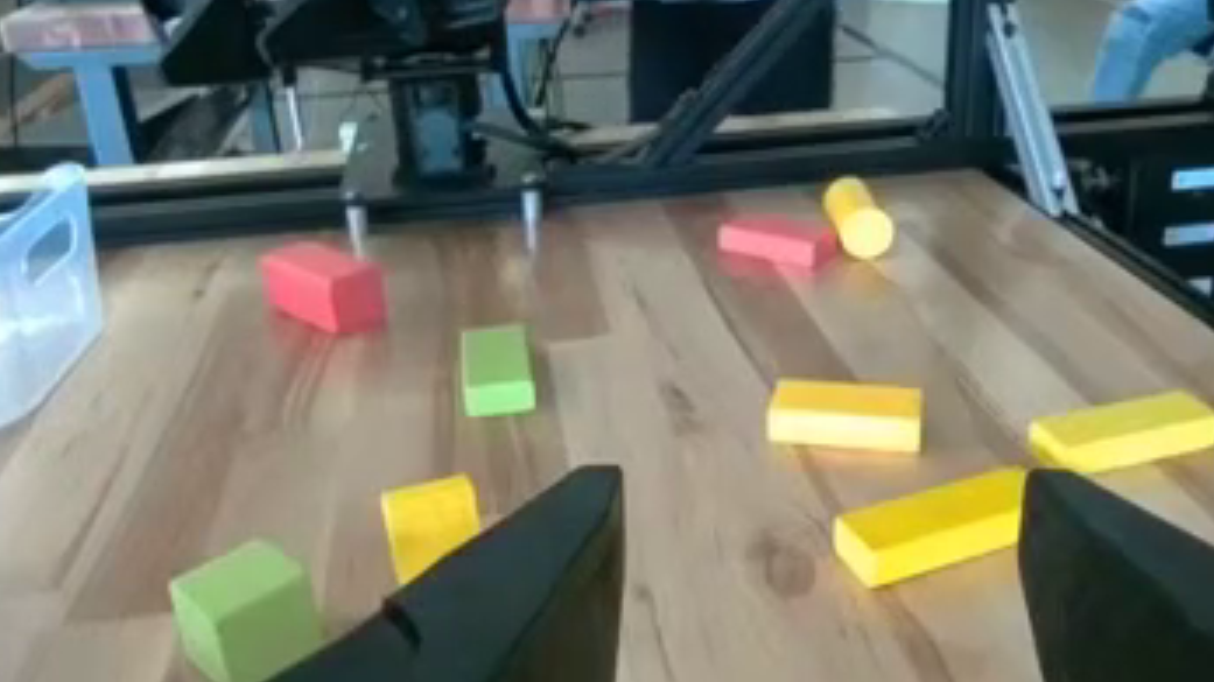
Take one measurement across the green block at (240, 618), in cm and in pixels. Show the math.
Physical span ≈ 3.9 cm
Opposite edges: (187, 645), (309, 584)
Span in the image = sqrt((309 - 187)^2 + (645 - 584)^2) = 136 px
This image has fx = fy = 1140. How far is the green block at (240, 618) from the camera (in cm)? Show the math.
Depth = focal length * physical span / span in the image = 1140 * 3.9 / 136 = 32.7 cm
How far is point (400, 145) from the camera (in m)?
0.725
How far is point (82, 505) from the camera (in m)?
0.433
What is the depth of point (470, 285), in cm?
62.5
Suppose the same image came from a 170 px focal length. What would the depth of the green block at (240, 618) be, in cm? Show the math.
Depth = focal length * physical span / span in the image = 170 * 3.9 / 136 = 4.9 cm
